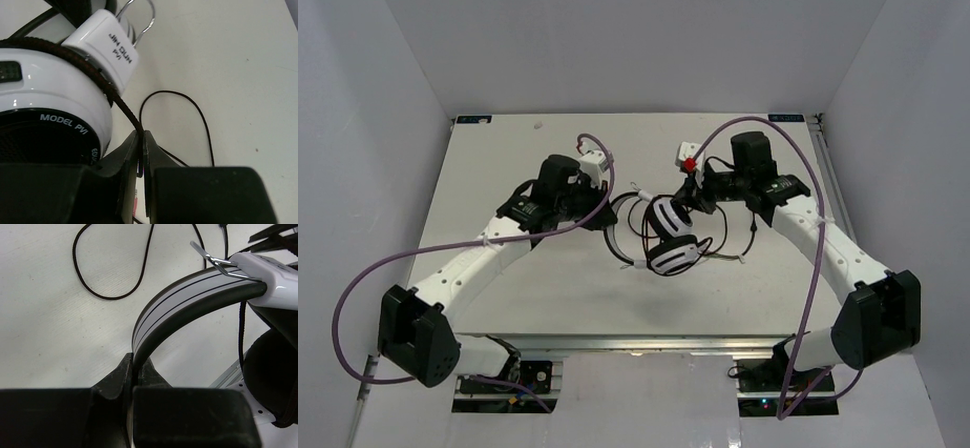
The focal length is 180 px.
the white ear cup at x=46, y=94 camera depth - 7.6 cm
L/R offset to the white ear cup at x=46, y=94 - 3.7 cm left
